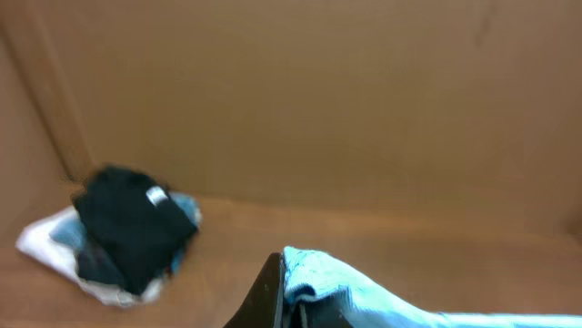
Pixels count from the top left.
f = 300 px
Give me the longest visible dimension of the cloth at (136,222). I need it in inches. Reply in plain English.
The maximum extent of the cloth at (136,222) is roughly 9.8 inches.

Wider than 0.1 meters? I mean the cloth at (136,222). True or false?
True

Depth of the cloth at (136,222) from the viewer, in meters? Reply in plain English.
The camera is separated from the cloth at (136,222) by 0.608 meters.

